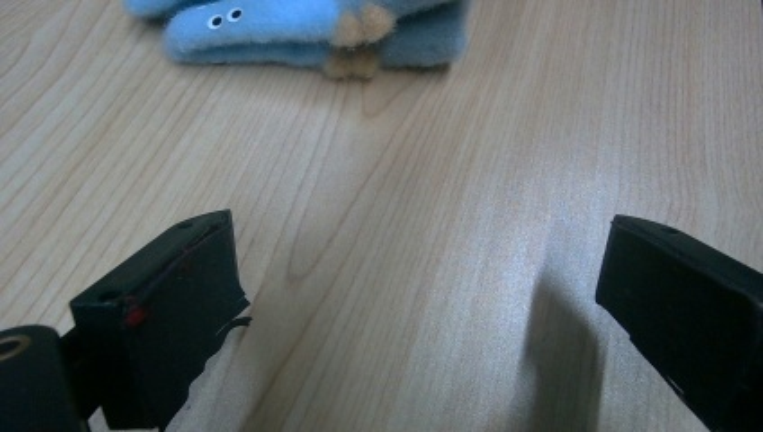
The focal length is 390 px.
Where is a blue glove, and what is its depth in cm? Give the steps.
Position in the image: (306, 31)
Endpoints: (164, 39), (465, 39)
Apparent span = 465 - 164 = 301 px
True span: about 10.3 cm
Depth = focal length * true span / apparent span = 390 * 10.3 / 301 = 13.3 cm
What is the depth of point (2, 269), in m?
0.107
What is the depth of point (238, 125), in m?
0.128
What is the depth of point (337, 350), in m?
0.098
